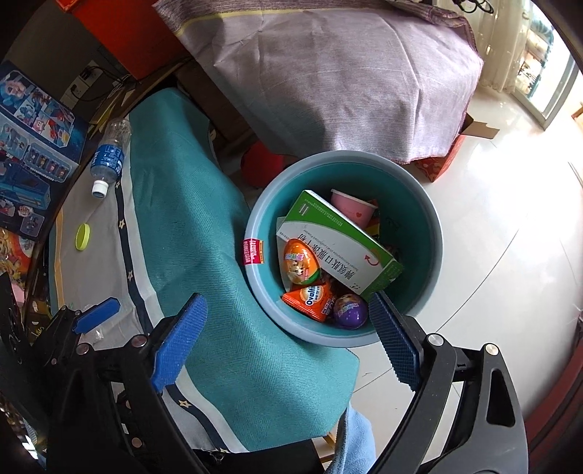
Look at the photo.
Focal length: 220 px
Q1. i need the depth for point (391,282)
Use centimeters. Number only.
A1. 28.5

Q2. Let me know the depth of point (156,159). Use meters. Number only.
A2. 0.286

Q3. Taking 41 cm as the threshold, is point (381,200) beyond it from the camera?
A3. no

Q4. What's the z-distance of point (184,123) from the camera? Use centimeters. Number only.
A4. 38.6

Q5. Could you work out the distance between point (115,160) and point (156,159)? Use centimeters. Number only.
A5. 10.3

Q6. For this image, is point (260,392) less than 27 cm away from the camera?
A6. yes

